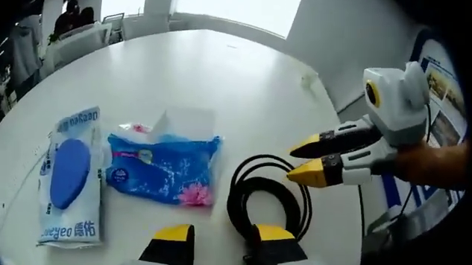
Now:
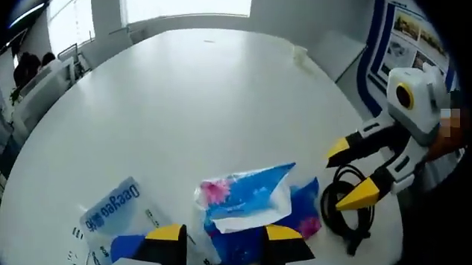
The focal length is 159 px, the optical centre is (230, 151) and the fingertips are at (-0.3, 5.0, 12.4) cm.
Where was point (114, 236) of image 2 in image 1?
[67, 138]
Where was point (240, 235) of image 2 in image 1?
[131, 162]
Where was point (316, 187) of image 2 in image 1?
[213, 150]
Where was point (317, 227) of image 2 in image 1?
[201, 199]
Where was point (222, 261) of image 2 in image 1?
[107, 174]
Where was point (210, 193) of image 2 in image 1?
[135, 130]
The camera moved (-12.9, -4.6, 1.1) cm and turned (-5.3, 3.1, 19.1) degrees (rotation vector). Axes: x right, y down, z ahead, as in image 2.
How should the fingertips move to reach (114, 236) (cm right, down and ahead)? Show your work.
Match in image 1: (67, 138)
Lens distortion: too large to triangulate
Depth ≈ 13.0 cm
Right of the camera ≈ -13.8 cm
Down from the camera ≈ 10.1 cm
Offset = (right, down, depth) − fingertips = (-13.8, 10.1, 13.0) − (-0.3, 5.0, 12.4) = (-13.5, 5.1, 0.6) cm
Between the fingers? no
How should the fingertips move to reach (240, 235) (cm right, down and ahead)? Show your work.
Match in image 1: (131, 162)
Lens distortion: too large to triangulate
Depth ≈ 14.5 cm
Right of the camera ≈ 1.0 cm
Down from the camera ≈ 8.6 cm
Offset = (right, down, depth) − fingertips = (1.0, 8.6, 14.5) − (-0.3, 5.0, 12.4) = (1.3, 3.6, 2.1) cm
Between the fingers? no
